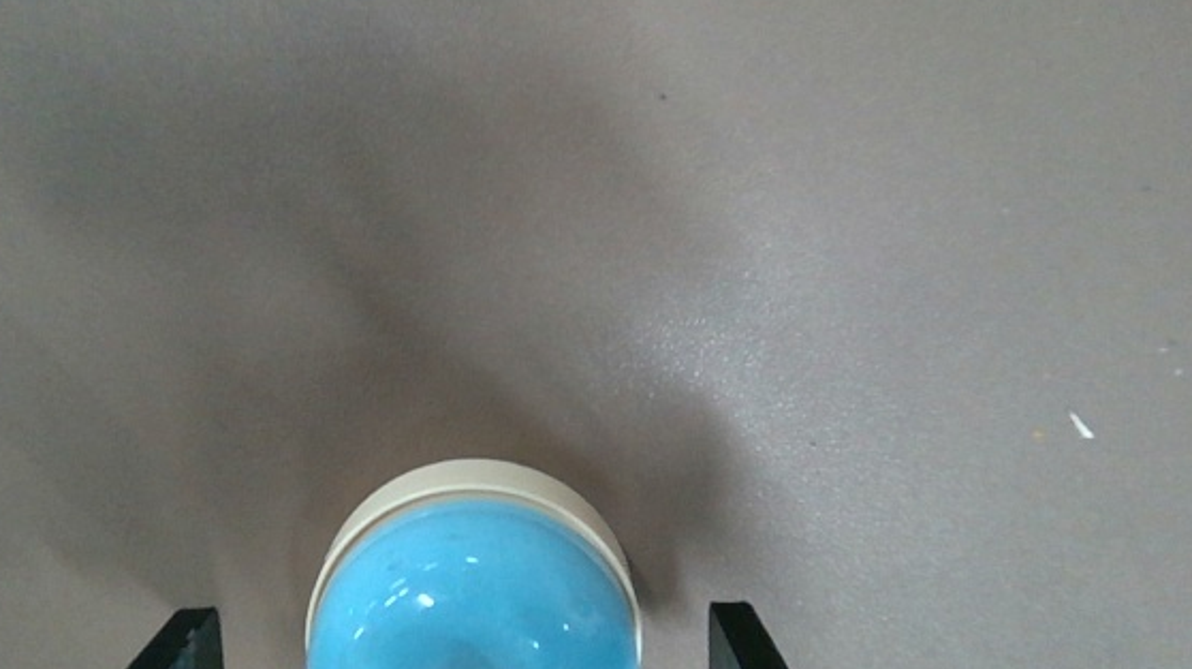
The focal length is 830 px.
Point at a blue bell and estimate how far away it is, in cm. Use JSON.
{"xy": [473, 648], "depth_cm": 12.1}
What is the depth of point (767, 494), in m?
0.160
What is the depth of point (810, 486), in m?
0.160
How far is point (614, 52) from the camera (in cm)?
15.0
